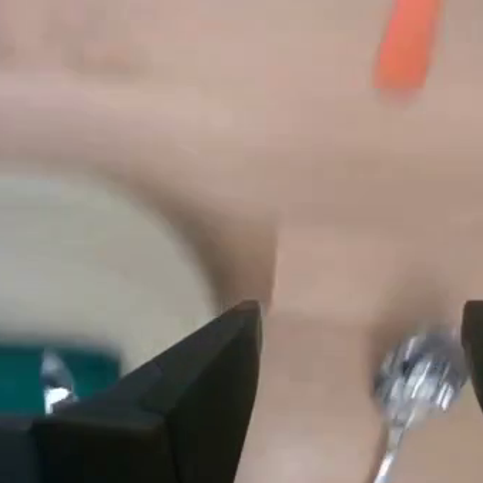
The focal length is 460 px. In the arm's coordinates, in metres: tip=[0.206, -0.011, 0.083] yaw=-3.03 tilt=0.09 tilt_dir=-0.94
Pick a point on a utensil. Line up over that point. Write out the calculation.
Utensil: at (421, 379)
Spot straight below the gripper: (346, 233)
Offset right in the picture ≈ 0.035 m
Offset up in the picture ≈ -0.064 m
Picture right, in the arm's axes = (cos(yaw), sin(yaw)) = (cos(-3.03), sin(-3.03)) = (-0.994, -0.111)
Picture up, in the arm's axes = (-sin(yaw), cos(yaw)) = (0.111, -0.994)
Move = offset right × picture right + offset up × picture up = 0.035 × (-0.994, -0.111) + (-0.064) × (0.111, -0.994) = (-0.042, 0.060) m
Target = tip + move = (0.206, -0.011) + (-0.042, 0.060) = (0.164, 0.049) m
Length of the move = √((-0.042)² + 0.060²) = 0.073 m
Lined up before the move (within 0.02 m)? 0.073 ≥ 0.02, so no
